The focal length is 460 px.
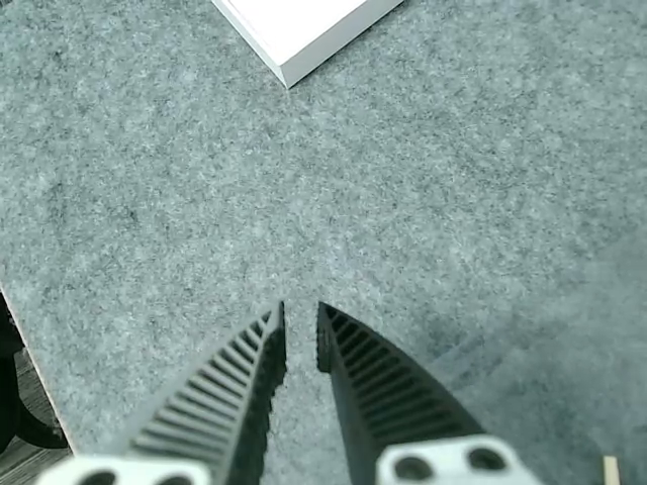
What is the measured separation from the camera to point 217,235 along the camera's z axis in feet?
0.74

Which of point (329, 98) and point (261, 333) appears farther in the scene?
point (329, 98)

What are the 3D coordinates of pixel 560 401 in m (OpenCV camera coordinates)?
(0.100, 0.067, 0.193)

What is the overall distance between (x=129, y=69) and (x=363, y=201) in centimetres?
15.0

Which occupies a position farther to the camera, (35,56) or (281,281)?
(35,56)

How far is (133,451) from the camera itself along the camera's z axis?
0.257ft

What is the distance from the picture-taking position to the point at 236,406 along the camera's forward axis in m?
0.09

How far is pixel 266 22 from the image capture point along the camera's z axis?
0.737 feet

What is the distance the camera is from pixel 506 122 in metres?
0.22

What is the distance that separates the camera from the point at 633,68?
217mm

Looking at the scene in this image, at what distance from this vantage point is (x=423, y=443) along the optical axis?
0.08 metres

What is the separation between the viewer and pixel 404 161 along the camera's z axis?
222 mm

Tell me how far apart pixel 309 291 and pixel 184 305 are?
62mm

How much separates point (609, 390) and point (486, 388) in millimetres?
50

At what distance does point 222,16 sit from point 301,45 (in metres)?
0.06

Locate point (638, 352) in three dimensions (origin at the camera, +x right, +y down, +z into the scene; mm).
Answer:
(133, 46, 193)

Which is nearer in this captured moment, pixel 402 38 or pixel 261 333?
pixel 261 333
